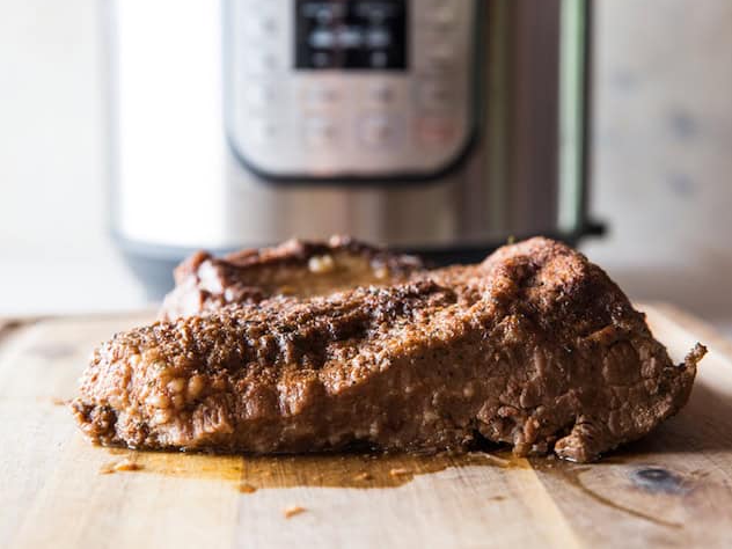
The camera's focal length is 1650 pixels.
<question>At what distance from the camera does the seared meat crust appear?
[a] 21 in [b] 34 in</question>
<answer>[a] 21 in</answer>
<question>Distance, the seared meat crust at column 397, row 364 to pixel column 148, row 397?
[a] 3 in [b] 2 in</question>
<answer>[a] 3 in</answer>
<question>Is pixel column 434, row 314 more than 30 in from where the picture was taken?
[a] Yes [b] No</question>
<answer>[b] No</answer>
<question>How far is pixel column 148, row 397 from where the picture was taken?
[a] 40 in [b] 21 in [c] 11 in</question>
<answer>[b] 21 in</answer>
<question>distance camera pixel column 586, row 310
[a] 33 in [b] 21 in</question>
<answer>[b] 21 in</answer>
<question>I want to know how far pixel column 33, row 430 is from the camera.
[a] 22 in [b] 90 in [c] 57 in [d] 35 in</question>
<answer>[a] 22 in</answer>
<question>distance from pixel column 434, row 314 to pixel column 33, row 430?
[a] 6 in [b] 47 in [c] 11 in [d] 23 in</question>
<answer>[a] 6 in</answer>
